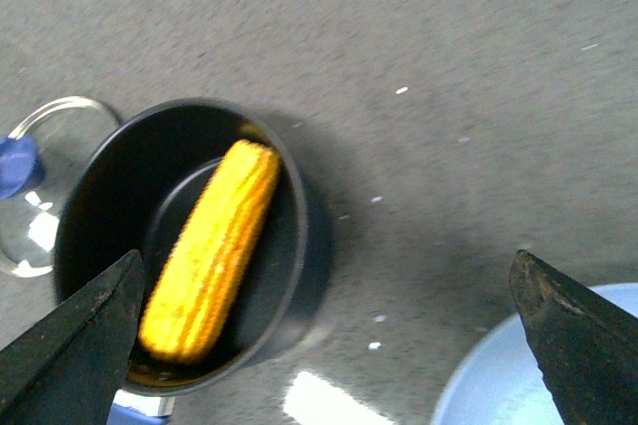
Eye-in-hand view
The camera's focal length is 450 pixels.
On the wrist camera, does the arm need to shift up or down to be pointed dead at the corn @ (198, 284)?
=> down
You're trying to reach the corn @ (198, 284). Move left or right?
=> left
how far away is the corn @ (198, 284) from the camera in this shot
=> about 0.286 metres
